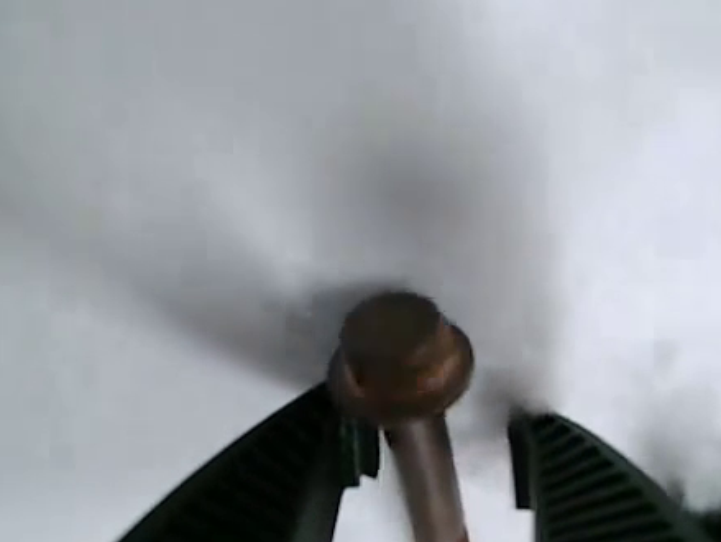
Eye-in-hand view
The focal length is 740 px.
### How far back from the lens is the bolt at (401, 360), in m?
The bolt at (401, 360) sits about 0.102 m away.

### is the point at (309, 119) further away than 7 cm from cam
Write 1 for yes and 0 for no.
1

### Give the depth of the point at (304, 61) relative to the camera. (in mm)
It's roughly 88 mm from the lens.

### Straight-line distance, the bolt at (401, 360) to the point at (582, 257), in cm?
It comes to 2.9 cm.

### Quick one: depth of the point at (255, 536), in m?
About 0.094 m.

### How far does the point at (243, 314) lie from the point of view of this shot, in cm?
I'd estimate 10.9 cm.

